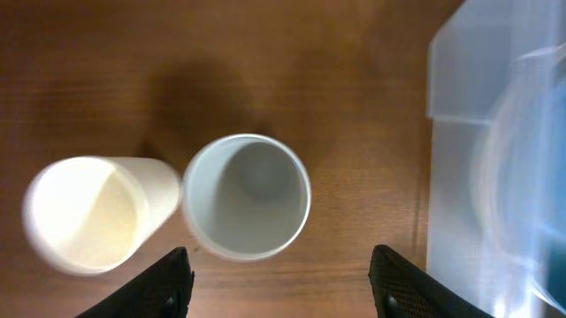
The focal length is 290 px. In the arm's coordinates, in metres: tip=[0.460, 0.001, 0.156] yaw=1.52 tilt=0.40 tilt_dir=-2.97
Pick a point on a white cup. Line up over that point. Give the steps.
White cup: pixel (101, 200)
Where the gripper would land: (299, 186)
Error right in the image ≈ -0.167 m
Error up in the image ≈ -0.011 m
Image right, in the arm's axes = (cos(yaw), sin(yaw)) = (cos(1.52), sin(1.52)) = (0.051, 0.999)
Image up, in the arm's axes = (-sin(yaw), cos(yaw)) = (-0.999, 0.051)
Move = error right × image right + error up × image up = -0.167 × (0.051, 0.999) + (-0.011) × (-0.999, 0.051) = (0.002, -0.167) m
Goal = tip + move = (0.460, 0.001) + (0.002, -0.167) = (0.462, -0.166) m
Distance to move = √(0.002² + (-0.167)²) = 0.167 m
Lined up before the move (within 0.02 m)? 0.167 ≥ 0.02, so no
